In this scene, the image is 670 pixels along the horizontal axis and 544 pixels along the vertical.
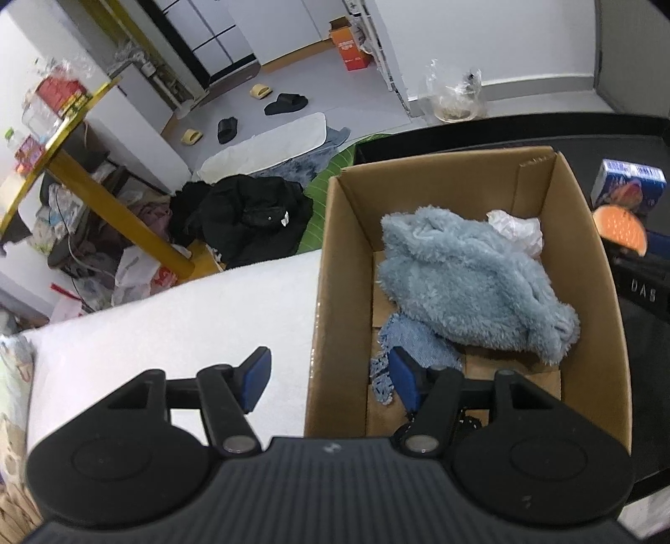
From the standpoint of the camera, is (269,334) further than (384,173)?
Yes

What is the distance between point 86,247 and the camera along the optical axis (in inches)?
32.97

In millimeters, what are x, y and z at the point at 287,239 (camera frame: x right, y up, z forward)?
(-122, 109, 851)

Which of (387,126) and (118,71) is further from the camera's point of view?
(118,71)

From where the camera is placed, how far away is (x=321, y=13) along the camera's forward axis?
1440 millimetres

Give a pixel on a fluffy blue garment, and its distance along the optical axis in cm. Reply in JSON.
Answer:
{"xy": [465, 280], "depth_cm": 14.2}

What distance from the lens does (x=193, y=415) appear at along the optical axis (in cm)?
25.6

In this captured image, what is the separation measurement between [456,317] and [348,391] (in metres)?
0.070

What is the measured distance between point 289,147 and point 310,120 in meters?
0.183

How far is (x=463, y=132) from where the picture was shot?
0.858 feet

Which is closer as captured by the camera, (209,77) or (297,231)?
(297,231)

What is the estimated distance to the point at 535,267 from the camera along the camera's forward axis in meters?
0.127

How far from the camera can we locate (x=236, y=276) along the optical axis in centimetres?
31.7

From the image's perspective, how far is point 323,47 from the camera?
5.472 feet

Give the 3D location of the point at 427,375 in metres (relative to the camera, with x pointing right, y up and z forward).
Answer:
(0.033, -0.034, 0.101)

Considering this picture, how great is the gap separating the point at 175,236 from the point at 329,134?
723 millimetres

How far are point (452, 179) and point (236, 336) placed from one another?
224mm

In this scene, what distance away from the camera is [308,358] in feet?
0.795
